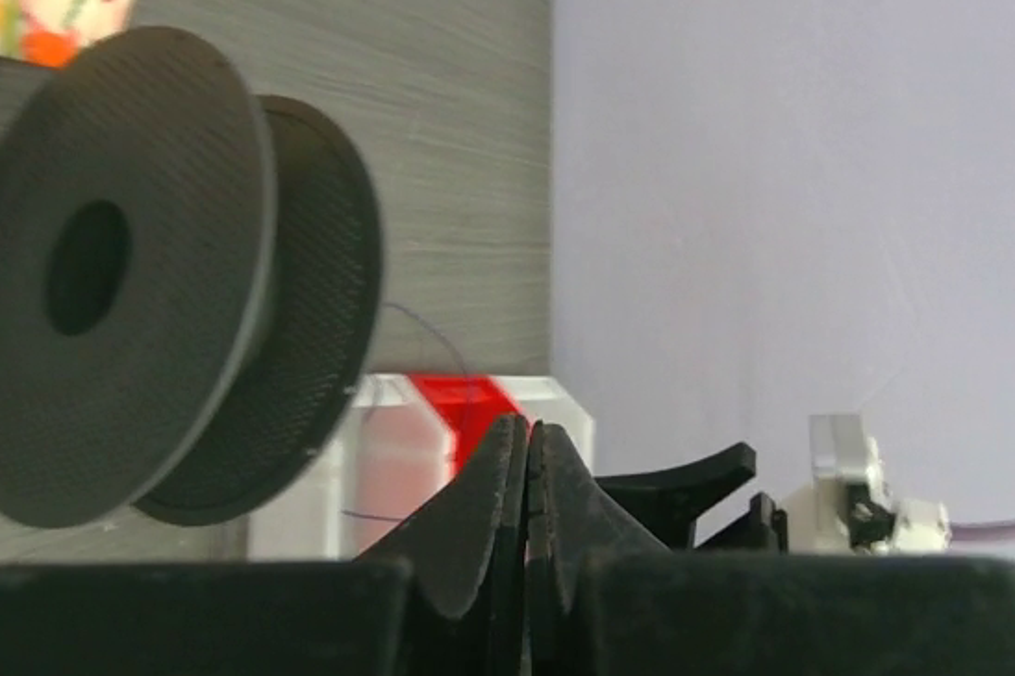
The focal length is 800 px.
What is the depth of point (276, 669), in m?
0.031
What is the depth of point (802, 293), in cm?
77.8
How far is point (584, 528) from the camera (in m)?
0.090
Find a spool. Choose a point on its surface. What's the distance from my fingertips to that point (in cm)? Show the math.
Where the fingertips would meet: pixel (523, 434), depth ≈ 14.9 cm
Spool: pixel (158, 315), depth ≈ 27.8 cm
Forward = object depth − fingertip depth = 27.8 − 14.9 = 12.9 cm
Right of the fingertips ≈ -13.0 cm
Down from the fingertips ≈ -2.6 cm
Total distance = √(forward² + right² + down²) = √(12.9² + (-13.0)² + (-2.6)²) = 18.5 cm
